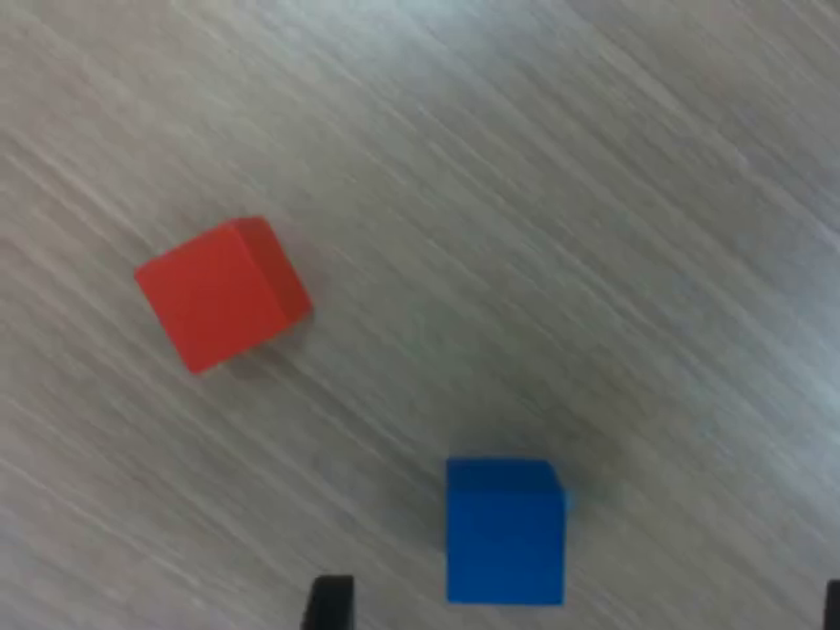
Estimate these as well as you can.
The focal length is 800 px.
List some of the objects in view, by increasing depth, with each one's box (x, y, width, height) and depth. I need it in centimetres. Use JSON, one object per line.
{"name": "red cube", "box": [135, 217, 177, 156], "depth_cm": 16.7}
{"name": "blue cube", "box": [446, 458, 121, 147], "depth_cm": 17.3}

